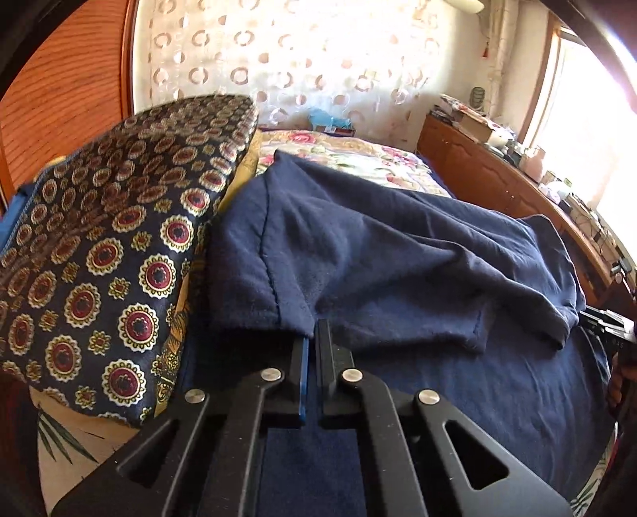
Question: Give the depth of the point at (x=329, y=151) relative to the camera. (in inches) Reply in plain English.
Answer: 39.8 inches from the camera.

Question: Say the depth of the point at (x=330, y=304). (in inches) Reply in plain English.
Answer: Roughly 5.1 inches from the viewpoint.

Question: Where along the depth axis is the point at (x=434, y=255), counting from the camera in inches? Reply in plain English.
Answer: Approximately 6.0 inches.

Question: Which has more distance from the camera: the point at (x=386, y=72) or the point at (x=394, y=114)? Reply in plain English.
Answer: I think the point at (x=394, y=114).

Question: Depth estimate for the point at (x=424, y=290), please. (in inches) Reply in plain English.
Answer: Around 6.0 inches.

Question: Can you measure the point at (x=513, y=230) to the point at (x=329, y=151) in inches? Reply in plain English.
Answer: My estimate is 36.3 inches.

